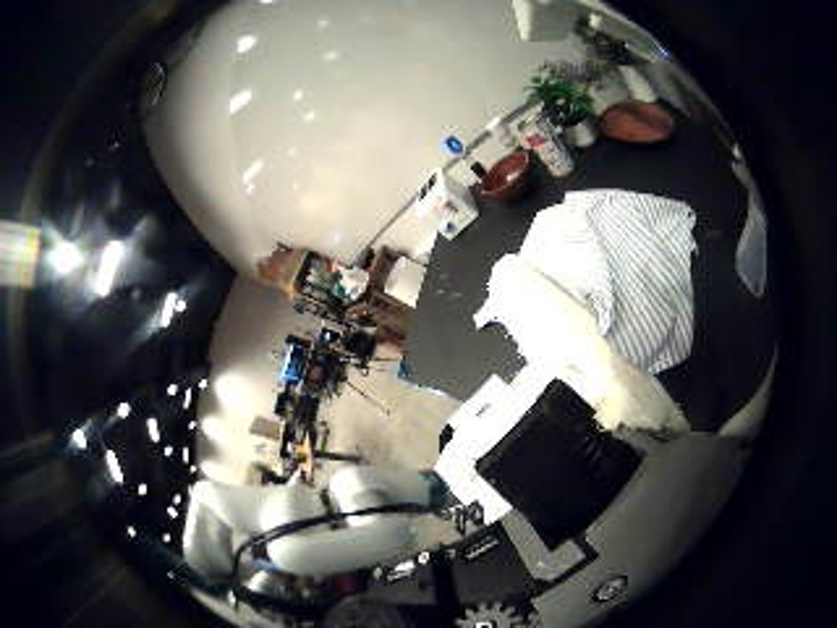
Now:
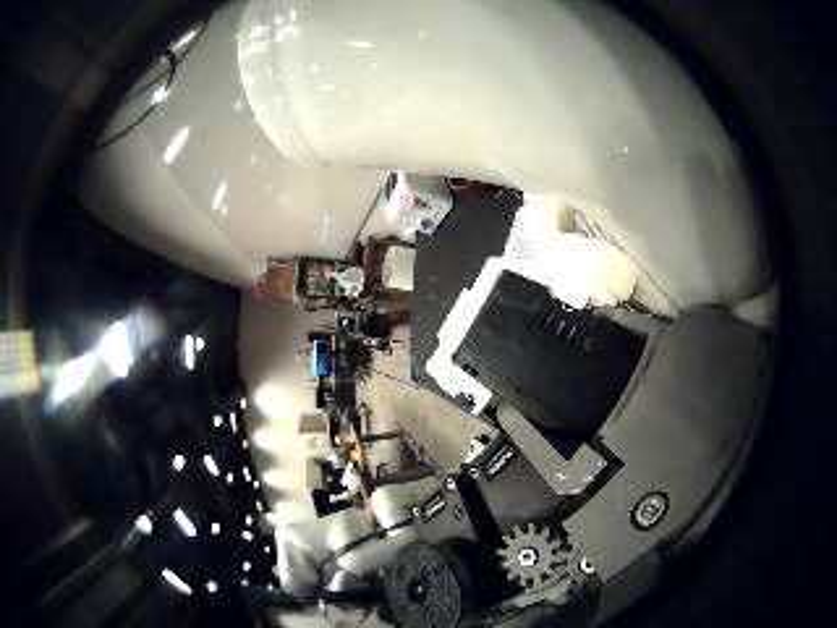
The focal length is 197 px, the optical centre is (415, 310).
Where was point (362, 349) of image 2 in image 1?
[338, 365]
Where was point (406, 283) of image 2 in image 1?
[409, 296]
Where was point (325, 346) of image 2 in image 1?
[301, 353]
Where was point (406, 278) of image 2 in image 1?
[410, 291]
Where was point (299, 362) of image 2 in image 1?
[270, 361]
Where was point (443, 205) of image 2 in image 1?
[469, 214]
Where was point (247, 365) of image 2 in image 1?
[218, 347]
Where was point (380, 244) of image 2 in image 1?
[391, 256]
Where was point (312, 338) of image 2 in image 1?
[290, 342]
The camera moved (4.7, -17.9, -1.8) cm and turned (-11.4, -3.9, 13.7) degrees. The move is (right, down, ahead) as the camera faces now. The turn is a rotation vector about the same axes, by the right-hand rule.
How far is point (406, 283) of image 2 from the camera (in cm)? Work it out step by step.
Match in image 1: (409, 296)
Lens distortion: small
With the camera's turn undone = (409, 296) rotated by (11.4, 3.9, -13.7) degrees = (414, 256)
Disparity in y = 256 - 283 = -27 px
Pixels from centre = 256 - 310 = -54 px
Depth = (focal length * move down - pixels from centre * move ahead) / disparity = (197 * (-17.9) - (-54) * (-1.8)) / (-27) = (-3526.3 - 97.2) / (-27) = -3623.5 / (-27) = 134.2 cm
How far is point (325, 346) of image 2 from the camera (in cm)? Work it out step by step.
Match in image 1: (301, 353)
Lens distortion: too large to triangulate
Depth ≈ 471.5 cm
